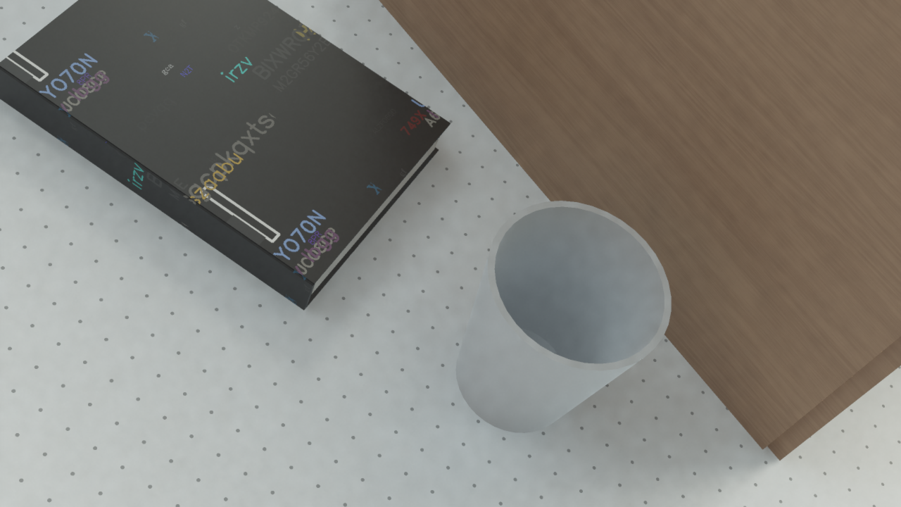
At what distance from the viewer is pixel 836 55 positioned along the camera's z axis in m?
0.468

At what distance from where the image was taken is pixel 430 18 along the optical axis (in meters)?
0.654

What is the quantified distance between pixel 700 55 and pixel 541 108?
0.112 m

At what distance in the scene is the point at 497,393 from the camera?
0.538 m

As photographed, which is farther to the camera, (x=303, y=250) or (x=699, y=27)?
(x=303, y=250)

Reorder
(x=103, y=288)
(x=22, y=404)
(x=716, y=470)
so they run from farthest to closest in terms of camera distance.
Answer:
(x=716, y=470) > (x=103, y=288) > (x=22, y=404)

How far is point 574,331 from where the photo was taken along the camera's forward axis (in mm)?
577

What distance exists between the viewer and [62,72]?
574 mm

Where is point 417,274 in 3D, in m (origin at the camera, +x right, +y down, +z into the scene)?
(-0.016, 0.010, 0.598)

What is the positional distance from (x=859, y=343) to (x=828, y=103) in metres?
0.106

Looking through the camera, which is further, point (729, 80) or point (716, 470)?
point (716, 470)

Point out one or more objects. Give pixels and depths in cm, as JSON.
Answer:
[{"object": "cup", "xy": [565, 308], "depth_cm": 57.4}]

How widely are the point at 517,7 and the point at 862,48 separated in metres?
0.187

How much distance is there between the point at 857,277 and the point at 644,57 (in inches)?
5.11

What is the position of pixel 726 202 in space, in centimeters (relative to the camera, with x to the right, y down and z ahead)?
(12.0, -2.2, 54.6)

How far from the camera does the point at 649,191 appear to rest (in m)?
0.581

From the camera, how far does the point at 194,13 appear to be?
613mm

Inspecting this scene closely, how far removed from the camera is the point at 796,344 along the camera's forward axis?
0.550 m
